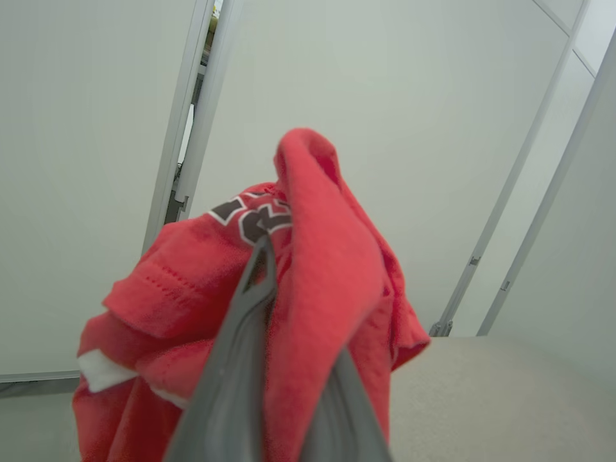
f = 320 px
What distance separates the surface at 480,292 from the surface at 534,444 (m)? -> 0.87 m
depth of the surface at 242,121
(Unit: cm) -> 61 cm
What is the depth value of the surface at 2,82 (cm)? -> 41 cm
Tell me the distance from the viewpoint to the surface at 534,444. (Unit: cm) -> 43 cm
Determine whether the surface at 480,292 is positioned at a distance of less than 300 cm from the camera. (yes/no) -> yes
